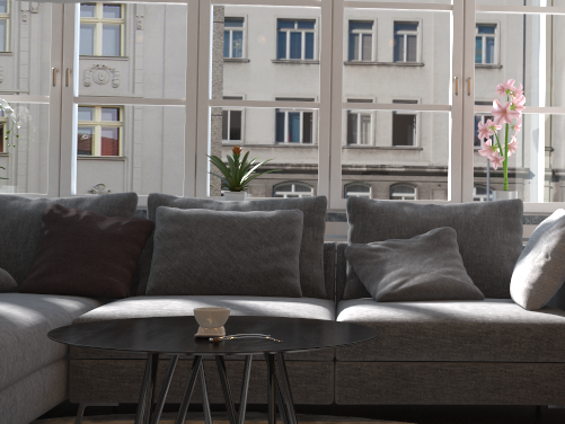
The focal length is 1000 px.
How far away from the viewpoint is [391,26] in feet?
194

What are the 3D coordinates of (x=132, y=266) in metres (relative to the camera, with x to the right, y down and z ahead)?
(-0.64, 0.23, 4.39)

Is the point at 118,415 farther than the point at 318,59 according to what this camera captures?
No

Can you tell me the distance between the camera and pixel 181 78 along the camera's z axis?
201 ft

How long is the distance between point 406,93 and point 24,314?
5631 centimetres

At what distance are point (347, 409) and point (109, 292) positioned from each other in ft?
3.64

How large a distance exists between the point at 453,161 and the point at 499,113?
387 mm

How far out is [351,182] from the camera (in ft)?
196

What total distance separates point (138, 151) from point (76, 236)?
58.0 meters

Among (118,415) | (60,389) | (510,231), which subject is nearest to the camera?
(60,389)

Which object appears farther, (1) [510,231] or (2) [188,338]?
(1) [510,231]

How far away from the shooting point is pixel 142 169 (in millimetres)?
61756

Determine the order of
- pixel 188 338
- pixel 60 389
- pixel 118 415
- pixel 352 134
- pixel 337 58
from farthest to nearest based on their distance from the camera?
pixel 352 134 → pixel 337 58 → pixel 118 415 → pixel 60 389 → pixel 188 338

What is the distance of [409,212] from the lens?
454cm

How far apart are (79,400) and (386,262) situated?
1374 millimetres

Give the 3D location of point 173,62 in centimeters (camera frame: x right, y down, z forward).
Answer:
(-655, -906, 6143)

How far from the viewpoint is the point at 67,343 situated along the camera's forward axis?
94.3 inches

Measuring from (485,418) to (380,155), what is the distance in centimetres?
5568

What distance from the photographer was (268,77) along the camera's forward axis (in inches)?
2407

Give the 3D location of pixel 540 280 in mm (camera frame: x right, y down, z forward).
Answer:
(1004, 266, 3804)

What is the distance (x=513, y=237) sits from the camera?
14.7 ft

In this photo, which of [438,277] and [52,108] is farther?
[52,108]

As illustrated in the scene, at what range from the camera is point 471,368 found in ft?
11.9
